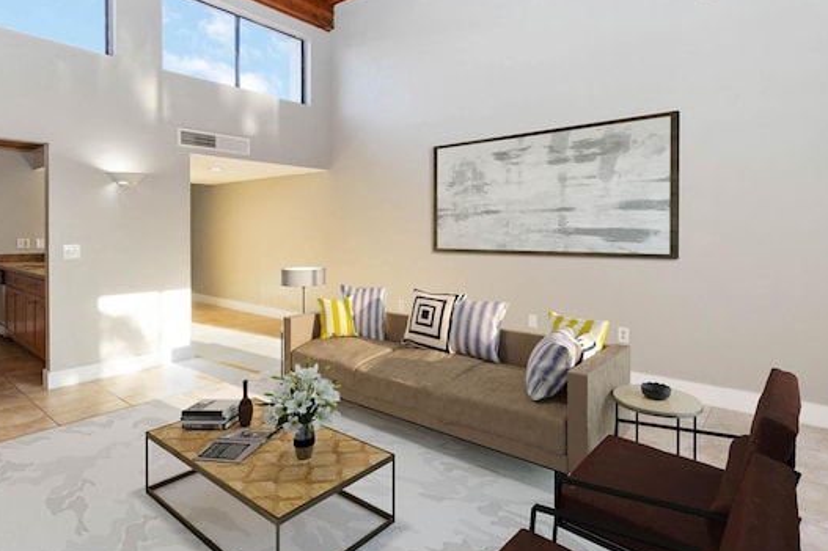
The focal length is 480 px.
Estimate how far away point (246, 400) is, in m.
2.551
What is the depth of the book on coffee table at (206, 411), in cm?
258.0
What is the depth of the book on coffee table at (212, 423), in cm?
253.1
